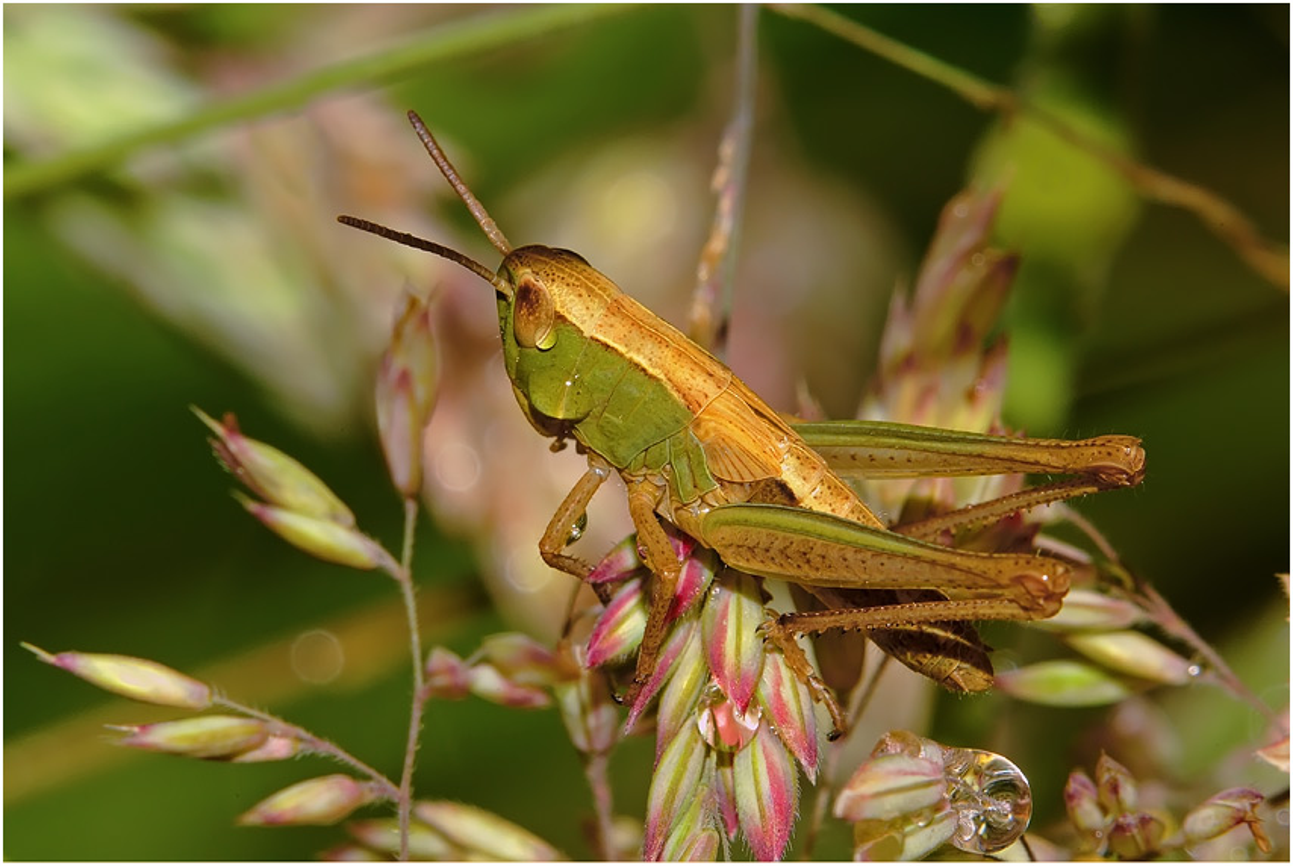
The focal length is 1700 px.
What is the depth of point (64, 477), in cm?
4.9
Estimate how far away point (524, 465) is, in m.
0.047
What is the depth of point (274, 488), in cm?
3.5
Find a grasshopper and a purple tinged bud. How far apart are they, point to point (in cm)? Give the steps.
Grasshopper: at (762, 470), depth ≈ 3.9 cm
Purple tinged bud: at (408, 394), depth ≈ 3.6 cm
Gap across the image ≈ 0.8 cm
Depth gap = 3.9 - 3.6 = 0.3 cm
Total distance = √(gap across the image² + depth gap²) = √(0.8² + 0.3²) = 0.9 cm
